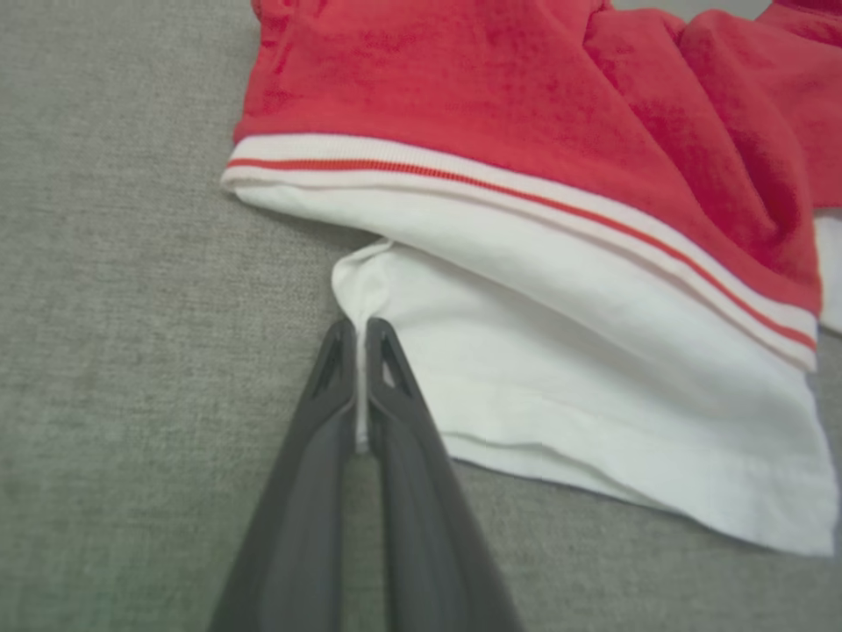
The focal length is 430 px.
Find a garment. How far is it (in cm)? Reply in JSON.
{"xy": [589, 154], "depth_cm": 11.9}
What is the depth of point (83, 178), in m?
0.12
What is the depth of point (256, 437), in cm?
9.2
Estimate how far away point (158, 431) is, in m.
0.09
